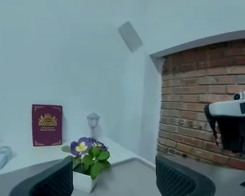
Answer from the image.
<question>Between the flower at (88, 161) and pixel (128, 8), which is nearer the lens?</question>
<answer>The flower at (88, 161).</answer>
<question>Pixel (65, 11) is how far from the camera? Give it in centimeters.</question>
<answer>55.8 cm.</answer>
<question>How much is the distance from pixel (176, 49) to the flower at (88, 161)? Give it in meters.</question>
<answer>0.804 m.</answer>
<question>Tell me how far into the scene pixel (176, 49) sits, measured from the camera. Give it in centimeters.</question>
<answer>67.2 cm.</answer>
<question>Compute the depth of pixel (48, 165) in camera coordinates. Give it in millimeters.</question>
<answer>54 mm.</answer>
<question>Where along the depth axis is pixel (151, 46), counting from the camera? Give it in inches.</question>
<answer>30.9 in.</answer>
